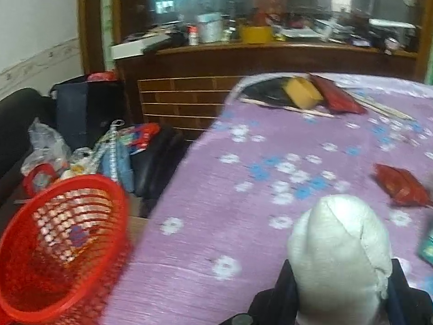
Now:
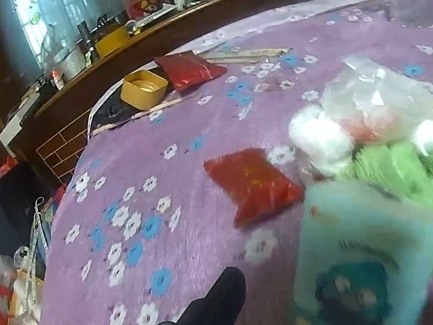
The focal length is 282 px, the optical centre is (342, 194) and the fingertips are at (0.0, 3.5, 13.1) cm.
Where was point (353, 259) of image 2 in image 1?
out of view
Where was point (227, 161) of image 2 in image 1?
[391, 169]
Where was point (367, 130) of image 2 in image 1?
out of view
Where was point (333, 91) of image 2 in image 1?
out of view
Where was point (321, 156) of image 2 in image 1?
out of view
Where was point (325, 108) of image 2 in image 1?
out of view
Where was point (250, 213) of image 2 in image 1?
[403, 200]
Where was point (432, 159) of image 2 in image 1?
out of view
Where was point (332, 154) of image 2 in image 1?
out of view
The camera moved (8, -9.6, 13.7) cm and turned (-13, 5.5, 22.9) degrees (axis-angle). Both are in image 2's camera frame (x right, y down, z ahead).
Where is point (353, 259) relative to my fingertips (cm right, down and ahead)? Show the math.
Same point in image 1: out of view, so can't triangulate
Estimated depth ≈ 10.3 cm
Right of the camera = (x - centre x) * depth / focal length = (353 - 342) * 10.3 / 282 = 0.4 cm
Down from the camera = (y - centre y) * depth / focal length = (259 - 194) * 10.3 / 282 = 2.4 cm
Offset = (right, down, depth) - fingertips = (0.4, 2.4, 10.3) - (0.0, 3.5, 13.1) = (0.4, -1.1, -2.8) cm
Would closing now pinch that exact spot? maybe
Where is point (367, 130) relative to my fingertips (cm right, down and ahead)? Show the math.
Same point in image 1: out of view, so can't triangulate
Estimated depth ≈ 13.6 cm
Right of the camera = (x - centre x) * depth / focal length = (367 - 342) * 13.6 / 282 = 1.2 cm
Down from the camera = (y - centre y) * depth / focal length = (130 - 194) * 13.6 / 282 = -3.1 cm
Offset = (right, down, depth) - fingertips = (1.2, -3.1, 13.6) - (0.0, 3.5, 13.1) = (1.2, -6.6, 0.5) cm
Would closing now pinch that exact spot? no
